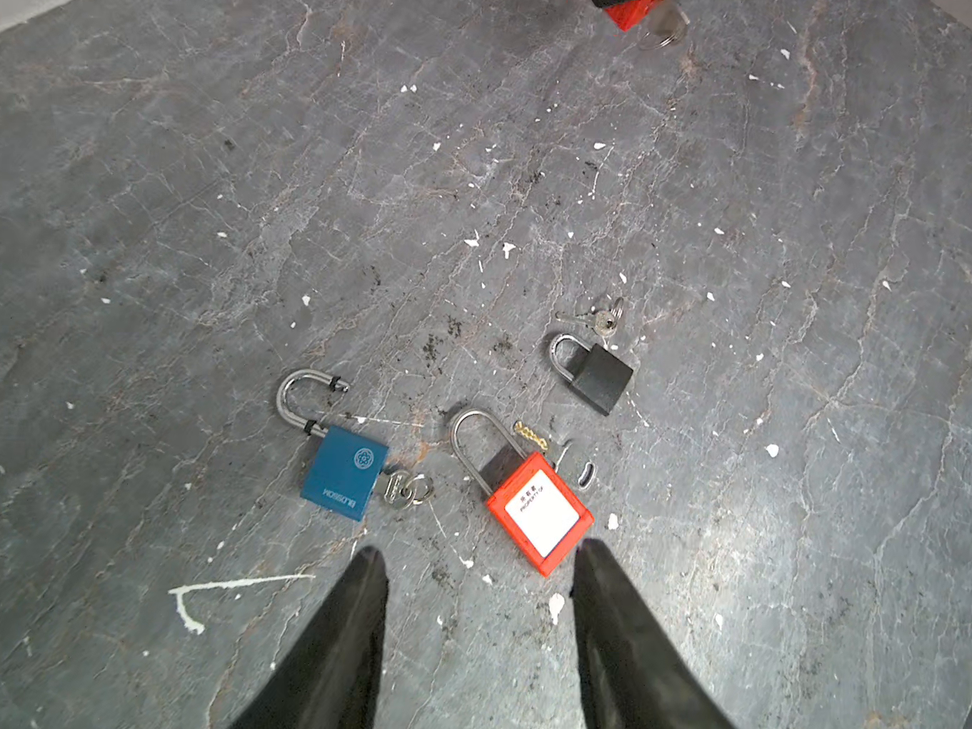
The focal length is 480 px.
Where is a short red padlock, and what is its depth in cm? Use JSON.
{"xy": [536, 509], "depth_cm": 25.1}
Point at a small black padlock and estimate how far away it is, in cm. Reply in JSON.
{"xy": [603, 375], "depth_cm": 28.9}
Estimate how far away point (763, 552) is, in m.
0.274
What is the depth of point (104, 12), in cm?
35.6
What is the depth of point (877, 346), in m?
0.329
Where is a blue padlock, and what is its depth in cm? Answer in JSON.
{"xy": [351, 458], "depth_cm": 25.5}
